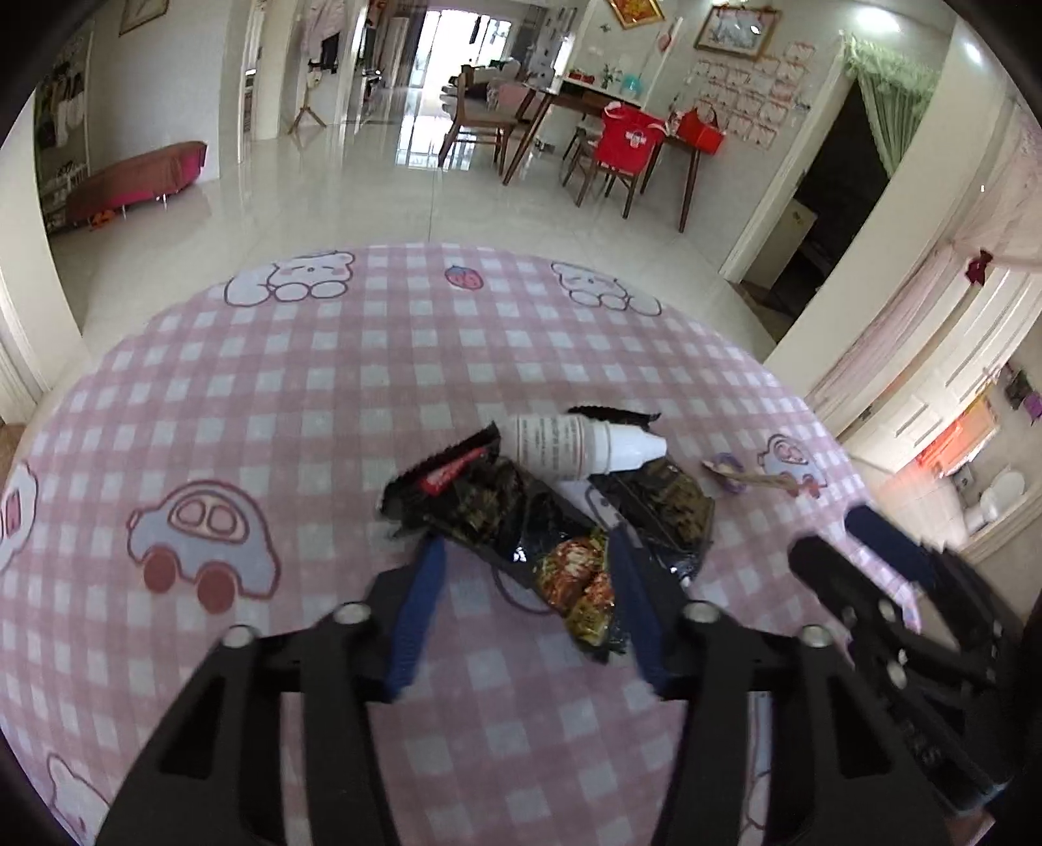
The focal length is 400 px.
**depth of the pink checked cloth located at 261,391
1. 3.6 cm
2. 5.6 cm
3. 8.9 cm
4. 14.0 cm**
4

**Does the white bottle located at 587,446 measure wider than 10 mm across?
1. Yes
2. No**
1

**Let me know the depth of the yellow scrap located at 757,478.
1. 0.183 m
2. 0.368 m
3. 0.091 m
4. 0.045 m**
1

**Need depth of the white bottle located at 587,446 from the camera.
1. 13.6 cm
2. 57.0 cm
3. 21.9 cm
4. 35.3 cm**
1

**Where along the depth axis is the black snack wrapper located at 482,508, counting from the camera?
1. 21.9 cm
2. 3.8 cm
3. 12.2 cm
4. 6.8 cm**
3

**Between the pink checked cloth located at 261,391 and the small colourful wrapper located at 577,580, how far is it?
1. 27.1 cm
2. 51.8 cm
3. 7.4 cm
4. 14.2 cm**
4

